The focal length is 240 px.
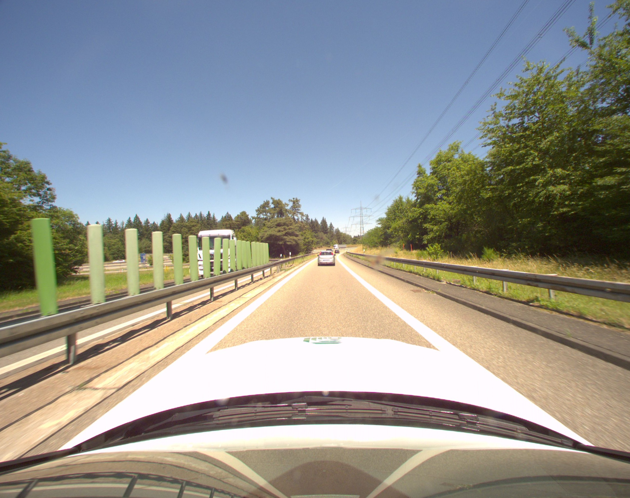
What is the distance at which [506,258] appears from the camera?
1351cm

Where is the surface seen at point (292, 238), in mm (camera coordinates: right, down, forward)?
(-5502, -1801, 48675)

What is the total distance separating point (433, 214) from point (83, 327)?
2834 centimetres

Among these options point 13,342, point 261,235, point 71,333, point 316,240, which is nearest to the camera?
point 13,342

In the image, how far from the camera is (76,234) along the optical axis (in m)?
35.1

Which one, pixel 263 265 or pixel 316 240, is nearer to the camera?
pixel 263 265

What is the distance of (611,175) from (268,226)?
49.1m

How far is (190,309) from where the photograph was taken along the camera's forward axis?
6188mm

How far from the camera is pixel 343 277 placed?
42.2 ft

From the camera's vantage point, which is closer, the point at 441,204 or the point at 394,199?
the point at 441,204

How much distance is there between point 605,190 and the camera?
8.52 metres

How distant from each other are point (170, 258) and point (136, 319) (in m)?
1.69

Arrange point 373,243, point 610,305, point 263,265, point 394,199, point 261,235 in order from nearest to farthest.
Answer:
point 610,305
point 263,265
point 394,199
point 261,235
point 373,243

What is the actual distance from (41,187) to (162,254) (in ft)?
94.4

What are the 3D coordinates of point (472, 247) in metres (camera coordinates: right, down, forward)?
(13.69, -0.04, 21.08)

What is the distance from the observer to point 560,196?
11409 millimetres

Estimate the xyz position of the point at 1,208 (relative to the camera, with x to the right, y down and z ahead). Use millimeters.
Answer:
(-23856, -2930, 17659)

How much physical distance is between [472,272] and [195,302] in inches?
342

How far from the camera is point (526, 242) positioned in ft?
43.4

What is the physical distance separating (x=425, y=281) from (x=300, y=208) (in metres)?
58.2

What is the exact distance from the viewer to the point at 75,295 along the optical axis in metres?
10.8

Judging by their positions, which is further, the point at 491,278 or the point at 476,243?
the point at 476,243

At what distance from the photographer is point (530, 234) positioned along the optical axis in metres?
13.4
